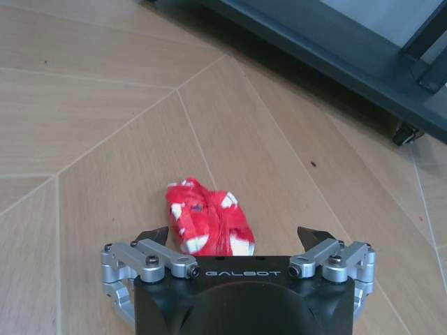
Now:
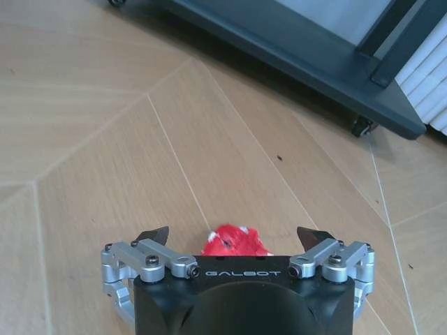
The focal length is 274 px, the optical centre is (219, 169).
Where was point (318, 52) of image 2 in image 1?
[360, 53]
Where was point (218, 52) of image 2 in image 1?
[252, 50]
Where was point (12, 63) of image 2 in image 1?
[46, 54]
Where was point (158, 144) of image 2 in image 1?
[185, 142]
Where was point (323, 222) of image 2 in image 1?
[358, 237]
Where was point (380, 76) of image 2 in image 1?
[429, 80]
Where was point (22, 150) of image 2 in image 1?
[48, 141]
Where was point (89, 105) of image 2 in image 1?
[118, 99]
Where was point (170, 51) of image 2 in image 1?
[203, 48]
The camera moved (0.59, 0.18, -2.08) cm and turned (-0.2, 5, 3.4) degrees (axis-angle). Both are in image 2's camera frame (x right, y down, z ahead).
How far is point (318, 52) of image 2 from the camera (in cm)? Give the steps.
Same point in image 1: (360, 53)
Lens distortion: small
With the camera's turn undone = (360, 53) rotated by (0.2, -5, -3.4) degrees = (324, 49)
Parallax in x = 324 - 318 = 6 px, too small to triangulate
Depth ≈ 55.7 cm
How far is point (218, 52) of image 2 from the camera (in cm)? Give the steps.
Same point in image 1: (252, 50)
Lens distortion: small
With the camera's turn undone = (252, 50) rotated by (0.2, -5, -3.4) degrees = (221, 48)
Parallax in y = 48 - 52 = -4 px, too small to triangulate
Depth ≈ 58.1 cm
